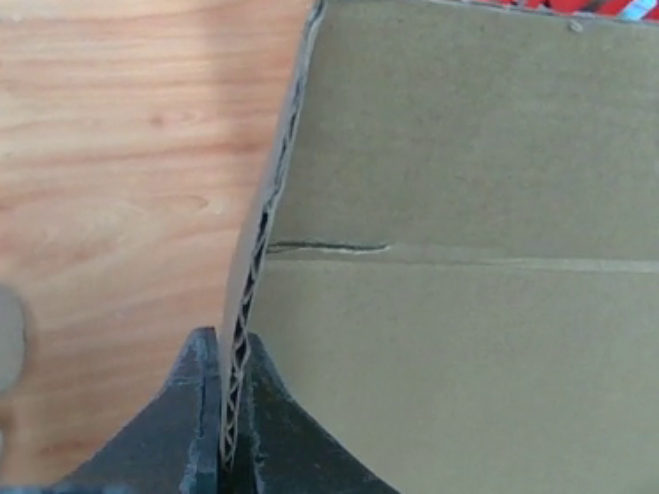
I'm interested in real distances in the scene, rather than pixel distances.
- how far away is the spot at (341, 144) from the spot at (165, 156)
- About 30.0 centimeters.
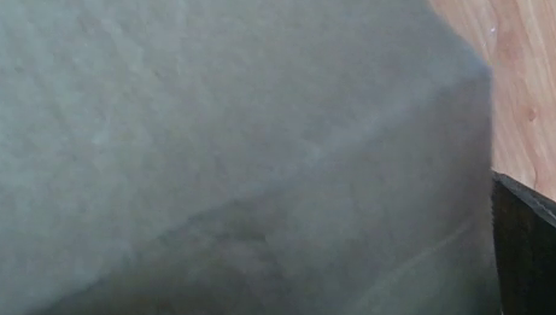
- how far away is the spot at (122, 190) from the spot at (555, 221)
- About 7.9 centimeters.
